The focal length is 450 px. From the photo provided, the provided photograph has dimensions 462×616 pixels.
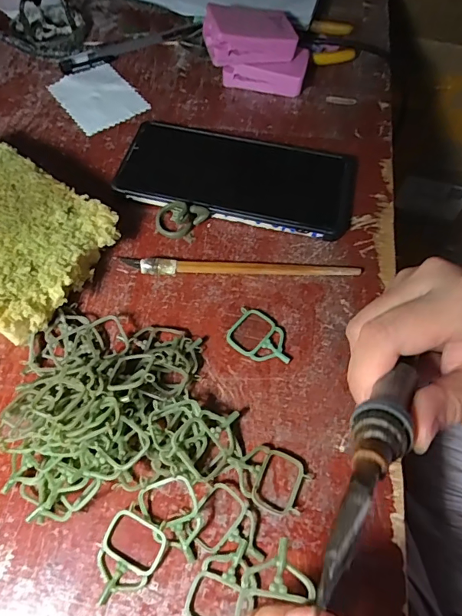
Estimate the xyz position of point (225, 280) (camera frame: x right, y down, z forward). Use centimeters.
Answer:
(-0.4, -1.8, 29.1)

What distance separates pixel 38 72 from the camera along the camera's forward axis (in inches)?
15.51

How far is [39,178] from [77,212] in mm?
33

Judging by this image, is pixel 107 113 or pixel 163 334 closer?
pixel 163 334

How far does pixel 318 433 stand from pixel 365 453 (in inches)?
3.38

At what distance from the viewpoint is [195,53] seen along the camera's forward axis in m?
0.41

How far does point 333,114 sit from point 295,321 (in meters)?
0.20

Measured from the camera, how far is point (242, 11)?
379 millimetres

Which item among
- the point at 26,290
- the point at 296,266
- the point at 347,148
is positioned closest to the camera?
the point at 26,290

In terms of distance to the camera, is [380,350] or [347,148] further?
[347,148]

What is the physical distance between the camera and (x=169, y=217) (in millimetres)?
316

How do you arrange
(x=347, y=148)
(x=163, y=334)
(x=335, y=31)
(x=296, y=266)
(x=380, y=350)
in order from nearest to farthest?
(x=380, y=350), (x=163, y=334), (x=296, y=266), (x=347, y=148), (x=335, y=31)

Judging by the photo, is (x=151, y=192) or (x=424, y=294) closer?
(x=424, y=294)

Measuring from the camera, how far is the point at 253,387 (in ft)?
0.84

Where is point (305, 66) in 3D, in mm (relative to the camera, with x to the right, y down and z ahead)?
(64, -207, 380)

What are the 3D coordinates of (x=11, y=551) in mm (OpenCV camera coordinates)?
(-103, 114, 210)

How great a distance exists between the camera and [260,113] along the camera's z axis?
375mm

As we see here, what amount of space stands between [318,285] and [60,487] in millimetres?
187

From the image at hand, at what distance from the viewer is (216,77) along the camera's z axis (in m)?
0.40

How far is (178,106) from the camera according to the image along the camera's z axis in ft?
1.24

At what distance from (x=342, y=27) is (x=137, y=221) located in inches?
11.20

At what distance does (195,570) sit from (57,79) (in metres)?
0.40

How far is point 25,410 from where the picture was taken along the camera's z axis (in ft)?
0.71
